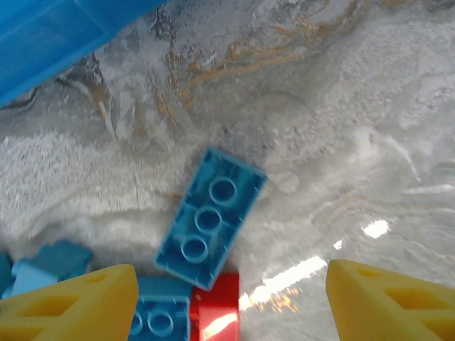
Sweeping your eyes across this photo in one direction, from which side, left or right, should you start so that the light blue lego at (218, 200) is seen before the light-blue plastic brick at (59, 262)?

right

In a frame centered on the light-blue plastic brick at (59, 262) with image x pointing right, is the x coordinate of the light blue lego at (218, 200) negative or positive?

positive

